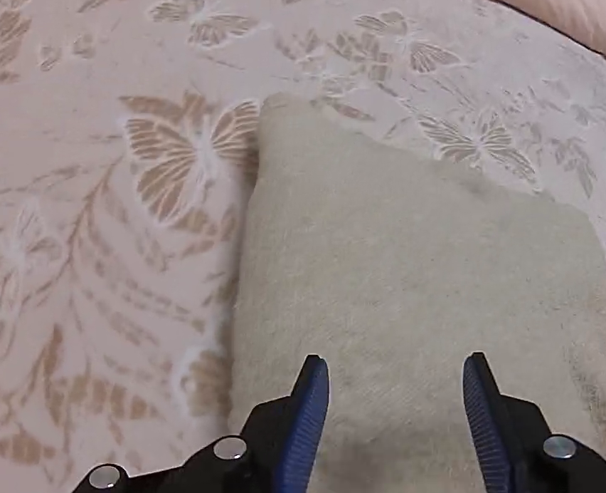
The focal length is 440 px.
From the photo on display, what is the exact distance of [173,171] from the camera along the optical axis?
0.291 metres

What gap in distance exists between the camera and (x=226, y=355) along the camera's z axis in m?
0.232

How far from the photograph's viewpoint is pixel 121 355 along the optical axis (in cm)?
21.3

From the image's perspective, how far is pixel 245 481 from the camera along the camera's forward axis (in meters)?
0.076

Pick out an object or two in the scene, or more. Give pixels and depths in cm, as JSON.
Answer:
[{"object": "pink butterfly-print bedspread", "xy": [39, 214], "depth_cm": 24.3}, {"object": "beige folded cloth", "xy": [416, 286], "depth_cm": 20.4}]

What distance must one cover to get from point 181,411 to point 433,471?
4.92 inches

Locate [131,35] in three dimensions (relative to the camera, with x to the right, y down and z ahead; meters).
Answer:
(-0.175, -0.199, 0.366)

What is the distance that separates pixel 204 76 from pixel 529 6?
0.819m

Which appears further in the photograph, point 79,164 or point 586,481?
point 79,164

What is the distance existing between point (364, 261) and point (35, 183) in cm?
22.3

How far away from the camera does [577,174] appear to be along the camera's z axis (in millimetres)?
448

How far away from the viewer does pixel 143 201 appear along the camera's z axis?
0.889 feet

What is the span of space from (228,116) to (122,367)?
211 mm

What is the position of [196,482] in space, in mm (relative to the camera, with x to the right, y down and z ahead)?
(-22, 43, 72)

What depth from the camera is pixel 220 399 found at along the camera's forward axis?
0.216 m

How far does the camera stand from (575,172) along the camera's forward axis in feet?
1.474

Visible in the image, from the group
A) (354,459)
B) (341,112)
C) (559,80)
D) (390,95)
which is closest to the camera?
(354,459)

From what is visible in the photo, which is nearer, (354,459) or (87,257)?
(354,459)
